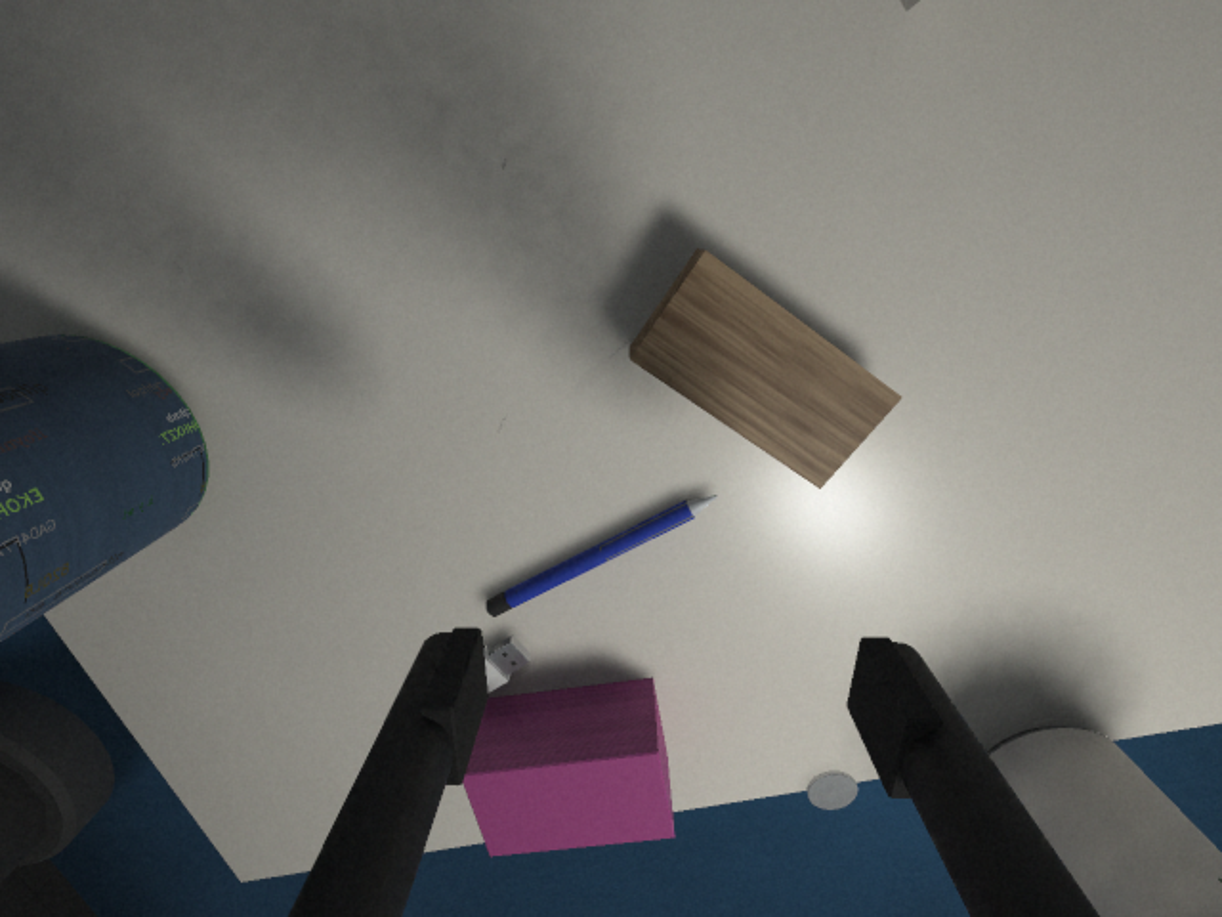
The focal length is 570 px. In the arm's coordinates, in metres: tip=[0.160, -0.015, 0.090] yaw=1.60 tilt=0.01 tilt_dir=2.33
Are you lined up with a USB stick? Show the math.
USB stick: pixel (503, 661)
Where the gripper would land: (649, 494)
Gap right in the picture ≈ -0.056 m
Gap up in the picture ≈ -0.070 m
Picture right, in the arm's axes = (cos(yaw), sin(yaw)) = (cos(1.60), sin(1.60)) = (-0.029, 1.000)
Picture up, in the arm's axes = (-sin(yaw), cos(yaw)) = (-1.000, -0.029)
Move = gap right · picture right + gap up · picture up = -0.056 · (-0.029, 1.000) + (-0.070) · (-1.000, -0.029) = (0.072, -0.054) m
Target = tip + move = (0.160, -0.015) + (0.072, -0.054) = (0.232, -0.069) m
Distance to move = √(0.072² + (-0.054)²) = 0.090 m
Lined up (within 0.02 m)? 0.090 ≥ 0.02, so no
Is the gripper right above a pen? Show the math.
Pen: pixel (596, 554)
Where the gripper would land: (649, 494)
Gap right in the picture ≈ -0.019 m
Gap up in the picture ≈ -0.021 m
Picture right, in the arm's axes = (cos(yaw), sin(yaw)) = (cos(1.60), sin(1.60)) = (-0.029, 1.000)
Picture up, in the arm's axes = (-sin(yaw), cos(yaw)) = (-1.000, -0.029)
Move = gap right · picture right + gap up · picture up = -0.019 · (-0.029, 1.000) + (-0.021) · (-1.000, -0.029) = (0.022, -0.018) m
Target = tip + move = (0.160, -0.015) + (0.022, -0.018) = (0.182, -0.033) m
Distance to move = √(0.022² + (-0.018)²) = 0.028 m
Lined up (within 0.02 m)? 0.028 ≥ 0.02, so no
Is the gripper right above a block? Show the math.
Block: pixel (760, 369)
Where the gripper would land: (649, 494)
Gap right in the picture ≈ 0.030 m
Gap up in the picture ≈ 0.050 m
Picture right, in the arm's axes = (cos(yaw), sin(yaw)) = (cos(1.60), sin(1.60)) = (-0.029, 1.000)
Picture up, in the arm's axes = (-sin(yaw), cos(yaw)) = (-1.000, -0.029)
Move = gap right · picture right + gap up · picture up = 0.030 · (-0.029, 1.000) + 0.050 · (-1.000, -0.029) = (-0.051, 0.029) m
Target = tip + move = (0.160, -0.015) + (-0.051, 0.029) = (0.109, 0.014) m
Distance to move = √((-0.051)² + 0.029²) = 0.059 m
Lined up (within 0.02 m)? 0.059 ≥ 0.02, so no
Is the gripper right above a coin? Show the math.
Coin: pixel (831, 789)
Where the gripper would land: (649, 494)
Gap right in the picture ≈ 0.085 m
Gap up in the picture ≈ -0.144 m
Picture right, in the arm's axes = (cos(yaw), sin(yaw)) = (cos(1.60), sin(1.60)) = (-0.029, 1.000)
Picture up, in the arm's axes = (-sin(yaw), cos(yaw)) = (-1.000, -0.029)
Move = gap right · picture right + gap up · picture up = 0.085 · (-0.029, 1.000) + (-0.144) · (-1.000, -0.029) = (0.142, 0.089) m
Target = tip + move = (0.160, -0.015) + (0.142, 0.089) = (0.302, 0.074) m
Distance to move = √(0.142² + 0.089²) = 0.168 m
Lined up (within 0.02 m)? 0.168 ≥ 0.02, so no
